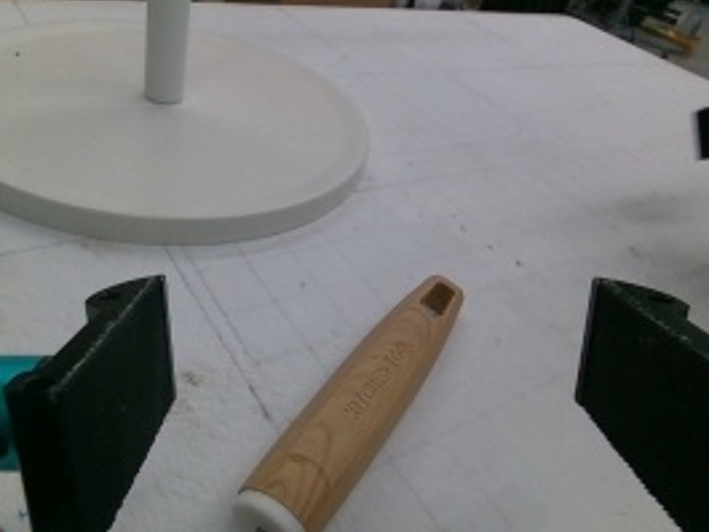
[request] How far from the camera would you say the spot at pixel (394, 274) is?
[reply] About 0.241m.
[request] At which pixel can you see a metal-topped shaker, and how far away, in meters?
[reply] Metal-topped shaker not visible.
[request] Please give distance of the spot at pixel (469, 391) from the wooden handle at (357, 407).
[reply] About 0.057m.
